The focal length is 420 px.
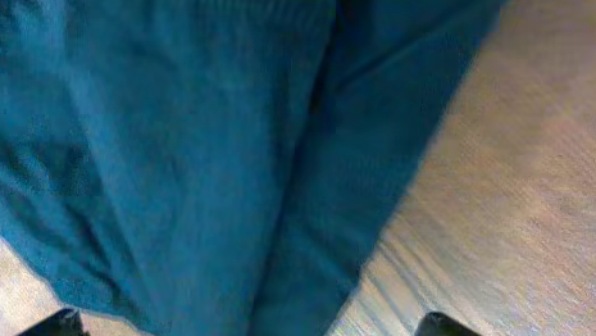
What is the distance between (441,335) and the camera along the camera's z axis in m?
0.086

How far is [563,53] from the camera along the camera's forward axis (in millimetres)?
165

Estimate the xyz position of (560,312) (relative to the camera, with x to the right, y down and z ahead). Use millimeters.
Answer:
(101, 56, 171)

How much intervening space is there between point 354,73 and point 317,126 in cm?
2.3

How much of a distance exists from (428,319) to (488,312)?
100 millimetres

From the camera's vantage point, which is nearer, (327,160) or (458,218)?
(327,160)

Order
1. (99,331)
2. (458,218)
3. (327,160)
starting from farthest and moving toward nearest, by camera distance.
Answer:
(99,331)
(458,218)
(327,160)

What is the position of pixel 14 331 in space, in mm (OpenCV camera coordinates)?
(-172, 100, 231)

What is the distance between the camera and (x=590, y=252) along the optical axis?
0.168m

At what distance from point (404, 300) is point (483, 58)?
0.103m

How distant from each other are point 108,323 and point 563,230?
21.9 centimetres

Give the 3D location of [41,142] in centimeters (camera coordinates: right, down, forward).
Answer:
(-11.3, -1.1, 17.2)

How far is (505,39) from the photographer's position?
0.169 meters

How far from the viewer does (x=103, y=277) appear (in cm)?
16.5

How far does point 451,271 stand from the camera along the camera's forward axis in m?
0.178

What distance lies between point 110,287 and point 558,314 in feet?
0.587

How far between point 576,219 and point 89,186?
19.3cm

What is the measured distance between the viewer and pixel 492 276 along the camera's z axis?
175mm

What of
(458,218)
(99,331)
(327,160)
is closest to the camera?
(327,160)

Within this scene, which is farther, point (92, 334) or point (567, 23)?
point (92, 334)

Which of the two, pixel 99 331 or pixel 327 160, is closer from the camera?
pixel 327 160

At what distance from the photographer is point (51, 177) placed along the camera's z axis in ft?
0.555

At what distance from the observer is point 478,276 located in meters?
0.176
